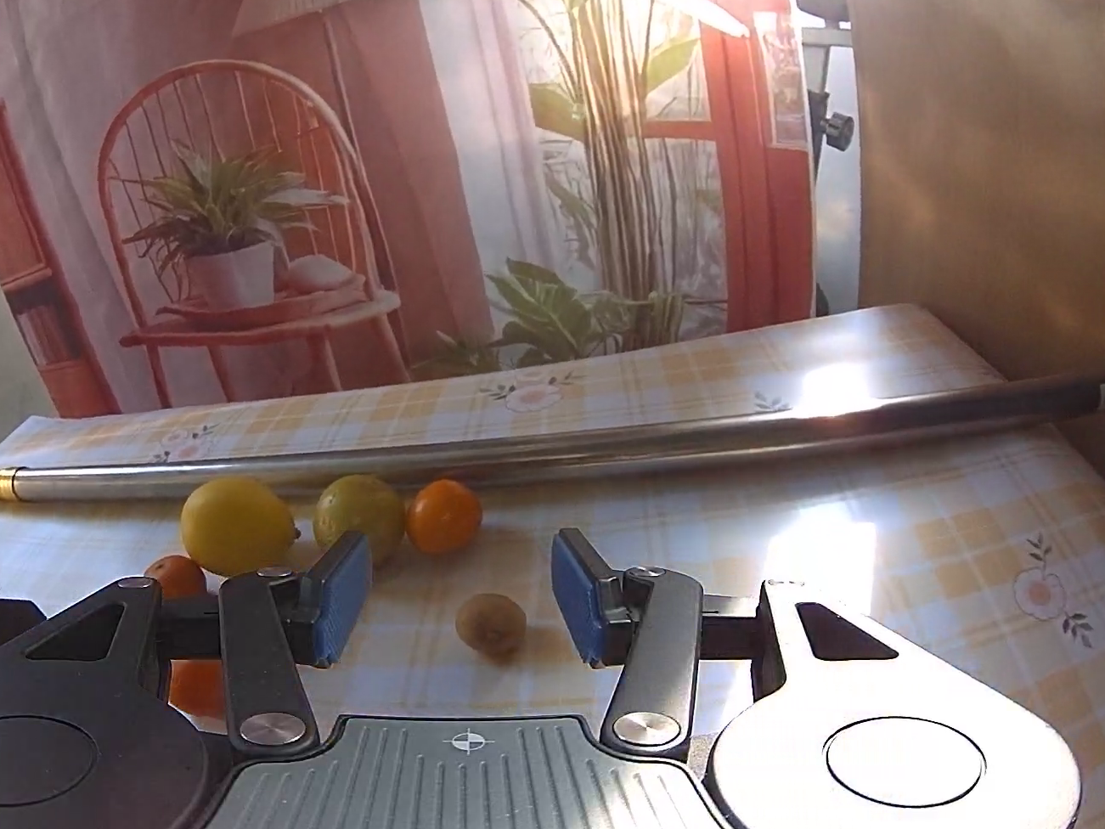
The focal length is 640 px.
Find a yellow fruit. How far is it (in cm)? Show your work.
Position in the image: (360, 504)
Endpoints: (318, 502), (404, 530)
Size in pixels = sqrt((404 - 318)^2 + (530 - 502)^2) = 90 px
Physical size: about 4.6 cm
Distance from the camera = focal length * physical size / size in pixels = 640 * 4.6 / 90 = 32.7 cm
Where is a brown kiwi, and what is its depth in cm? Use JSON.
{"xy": [492, 623], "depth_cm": 25.1}
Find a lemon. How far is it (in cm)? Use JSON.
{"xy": [237, 527], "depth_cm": 31.3}
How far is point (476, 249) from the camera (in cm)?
73.9
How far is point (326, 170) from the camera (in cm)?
71.5
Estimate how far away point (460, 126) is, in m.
0.658
